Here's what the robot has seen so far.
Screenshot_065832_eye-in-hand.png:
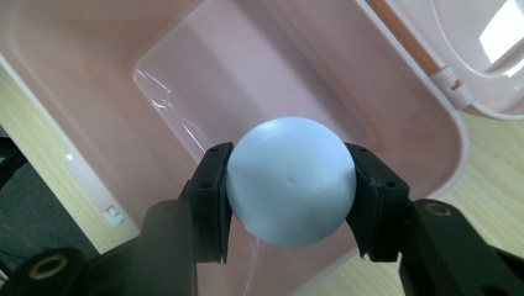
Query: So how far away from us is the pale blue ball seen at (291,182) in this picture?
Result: About 8.3 centimetres
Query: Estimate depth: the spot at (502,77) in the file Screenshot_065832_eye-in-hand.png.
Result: About 13.6 centimetres
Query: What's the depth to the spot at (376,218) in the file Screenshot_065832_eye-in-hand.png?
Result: About 7.4 centimetres
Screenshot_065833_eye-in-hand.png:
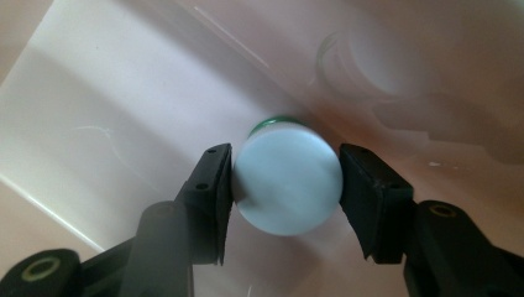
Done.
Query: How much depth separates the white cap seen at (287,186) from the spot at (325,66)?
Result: About 5.8 centimetres
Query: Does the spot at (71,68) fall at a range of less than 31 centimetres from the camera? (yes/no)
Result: Yes
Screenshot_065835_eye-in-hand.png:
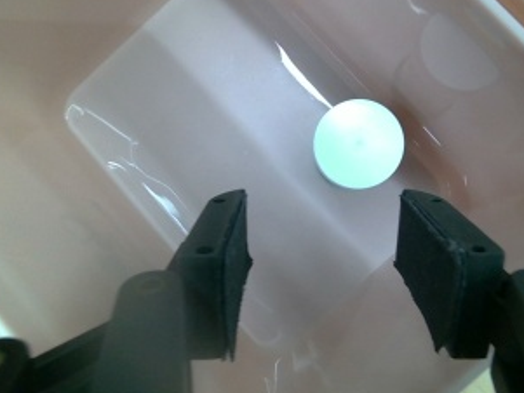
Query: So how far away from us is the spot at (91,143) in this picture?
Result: About 23.7 centimetres
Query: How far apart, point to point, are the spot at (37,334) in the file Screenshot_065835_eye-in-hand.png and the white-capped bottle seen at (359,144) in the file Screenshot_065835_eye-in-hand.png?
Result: About 13.4 centimetres
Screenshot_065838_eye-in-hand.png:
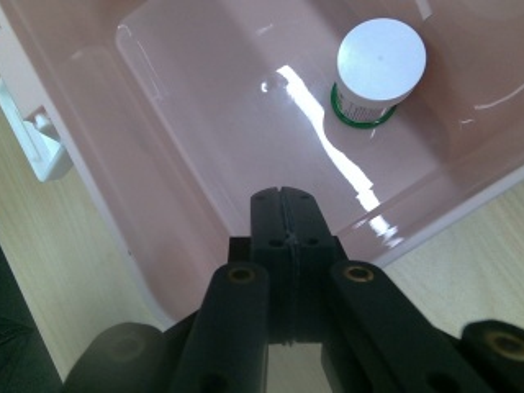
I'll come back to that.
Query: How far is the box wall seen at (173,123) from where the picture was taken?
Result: About 23.4 centimetres
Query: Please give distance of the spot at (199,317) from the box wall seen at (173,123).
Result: About 19.2 centimetres
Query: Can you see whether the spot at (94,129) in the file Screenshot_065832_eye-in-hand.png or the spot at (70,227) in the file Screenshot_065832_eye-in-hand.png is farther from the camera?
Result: The spot at (70,227) in the file Screenshot_065832_eye-in-hand.png
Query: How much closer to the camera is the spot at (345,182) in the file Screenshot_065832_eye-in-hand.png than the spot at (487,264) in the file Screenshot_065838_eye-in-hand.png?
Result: 12.2 centimetres
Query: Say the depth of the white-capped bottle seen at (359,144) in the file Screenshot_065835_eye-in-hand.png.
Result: About 16.4 centimetres
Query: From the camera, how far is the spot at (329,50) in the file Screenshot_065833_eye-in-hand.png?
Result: About 14.1 centimetres
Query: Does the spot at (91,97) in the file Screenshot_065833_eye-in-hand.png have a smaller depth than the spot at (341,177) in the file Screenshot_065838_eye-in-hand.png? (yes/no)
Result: Yes
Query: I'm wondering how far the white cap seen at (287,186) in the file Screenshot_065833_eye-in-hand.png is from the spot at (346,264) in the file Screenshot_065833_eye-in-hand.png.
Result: About 10.5 centimetres
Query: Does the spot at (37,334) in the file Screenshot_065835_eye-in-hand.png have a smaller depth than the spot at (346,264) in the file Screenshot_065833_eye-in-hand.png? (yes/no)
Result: Yes
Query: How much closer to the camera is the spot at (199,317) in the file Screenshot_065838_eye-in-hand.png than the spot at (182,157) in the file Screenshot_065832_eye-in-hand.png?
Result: 20.1 centimetres
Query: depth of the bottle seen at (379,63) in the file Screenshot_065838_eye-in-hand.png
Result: About 16.7 centimetres
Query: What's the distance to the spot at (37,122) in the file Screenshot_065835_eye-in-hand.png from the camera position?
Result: About 22.0 centimetres
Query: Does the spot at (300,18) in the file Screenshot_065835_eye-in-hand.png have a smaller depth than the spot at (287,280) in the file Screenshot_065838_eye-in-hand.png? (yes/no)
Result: No
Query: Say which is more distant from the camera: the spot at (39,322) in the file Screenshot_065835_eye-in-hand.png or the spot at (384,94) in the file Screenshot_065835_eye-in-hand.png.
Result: The spot at (384,94) in the file Screenshot_065835_eye-in-hand.png
